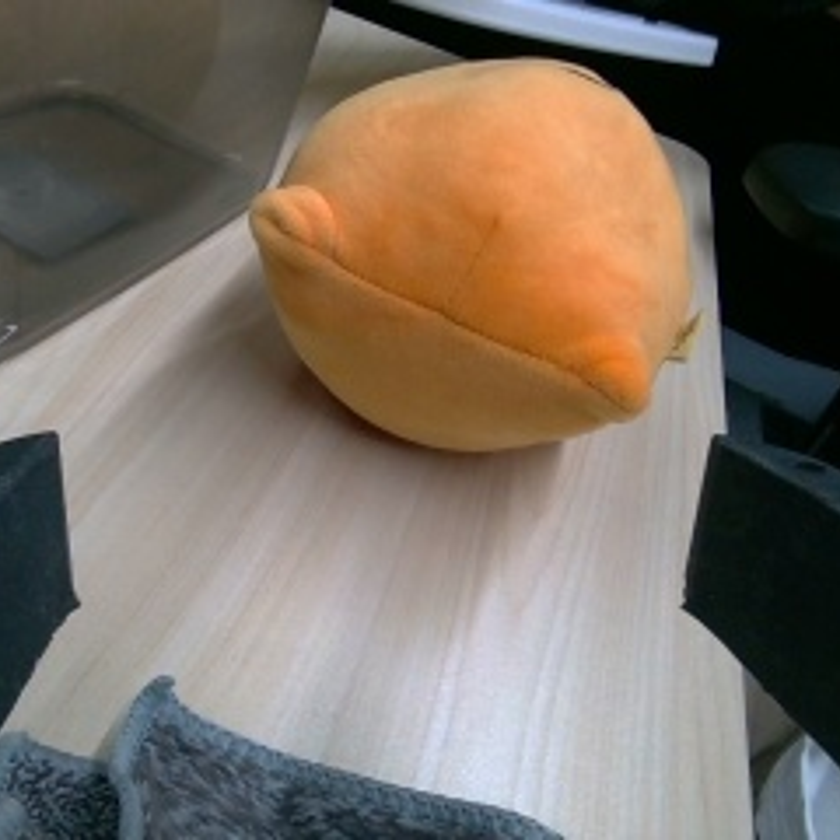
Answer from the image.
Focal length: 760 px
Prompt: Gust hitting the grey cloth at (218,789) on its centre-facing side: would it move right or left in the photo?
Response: left

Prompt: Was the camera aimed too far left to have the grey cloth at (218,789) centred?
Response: no

